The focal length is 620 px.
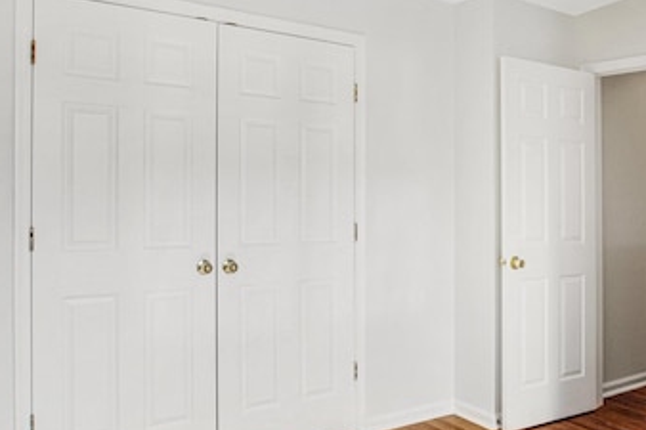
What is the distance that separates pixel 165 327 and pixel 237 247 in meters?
0.49

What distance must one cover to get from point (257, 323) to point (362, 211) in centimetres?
82

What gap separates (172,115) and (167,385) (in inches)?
47.0

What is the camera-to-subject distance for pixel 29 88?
99.6 inches

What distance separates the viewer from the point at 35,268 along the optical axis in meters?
2.56

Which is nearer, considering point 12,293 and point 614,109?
point 12,293

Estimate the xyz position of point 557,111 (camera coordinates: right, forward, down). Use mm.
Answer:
(1361, 3516, -599)

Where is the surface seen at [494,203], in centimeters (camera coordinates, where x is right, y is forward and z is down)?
(97, 344, -7)

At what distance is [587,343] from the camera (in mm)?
3667

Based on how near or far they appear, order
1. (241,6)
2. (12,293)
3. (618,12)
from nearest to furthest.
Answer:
(12,293), (241,6), (618,12)

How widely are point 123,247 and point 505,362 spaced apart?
6.76 ft

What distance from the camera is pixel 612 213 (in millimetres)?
4087

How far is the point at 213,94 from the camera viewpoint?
2910mm

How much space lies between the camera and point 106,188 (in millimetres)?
2673

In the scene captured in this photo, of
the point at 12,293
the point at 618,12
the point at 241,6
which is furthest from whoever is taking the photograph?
the point at 618,12

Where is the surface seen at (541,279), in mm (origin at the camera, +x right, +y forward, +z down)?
(1251, 3457, 370)

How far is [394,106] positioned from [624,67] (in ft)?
4.56

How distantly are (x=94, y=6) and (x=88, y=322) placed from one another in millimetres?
1301

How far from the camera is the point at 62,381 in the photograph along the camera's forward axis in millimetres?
2609

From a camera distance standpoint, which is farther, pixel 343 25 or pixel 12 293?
pixel 343 25

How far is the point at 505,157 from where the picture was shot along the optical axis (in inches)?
132

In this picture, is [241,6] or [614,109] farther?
[614,109]

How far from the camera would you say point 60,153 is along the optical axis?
102 inches
